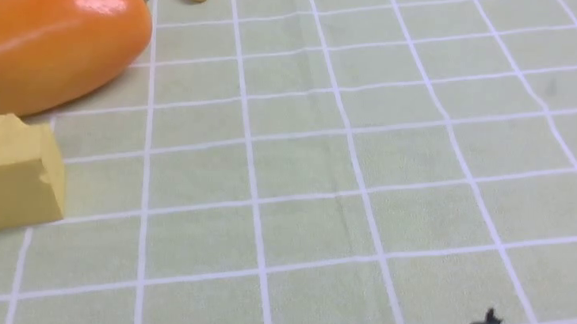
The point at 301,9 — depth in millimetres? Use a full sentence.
The point at 301,9 appears at a camera distance of 430 millimeters.
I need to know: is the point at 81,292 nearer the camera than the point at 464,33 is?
Yes
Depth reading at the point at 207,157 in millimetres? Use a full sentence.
As far as I can tell, the point at 207,157 is 334 millimeters from the camera.
